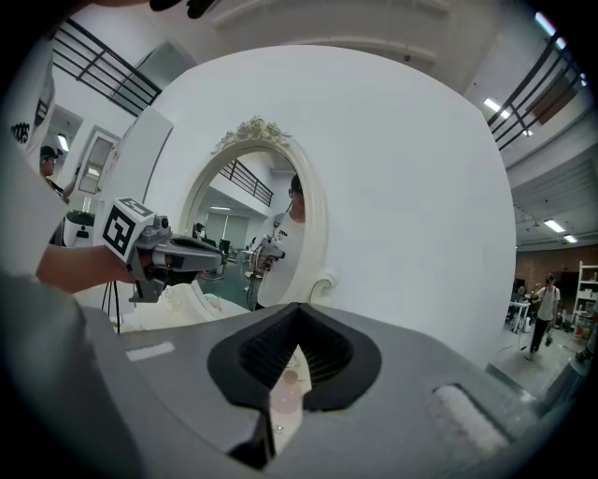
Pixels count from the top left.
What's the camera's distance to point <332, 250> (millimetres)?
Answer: 312 millimetres.
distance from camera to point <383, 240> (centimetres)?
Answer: 29.3 centimetres.
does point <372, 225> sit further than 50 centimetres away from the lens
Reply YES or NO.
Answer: NO.
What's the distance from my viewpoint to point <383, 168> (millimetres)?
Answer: 304 millimetres.
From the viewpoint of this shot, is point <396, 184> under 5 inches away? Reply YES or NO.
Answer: NO.
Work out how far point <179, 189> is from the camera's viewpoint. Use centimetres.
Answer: 46.6 centimetres.
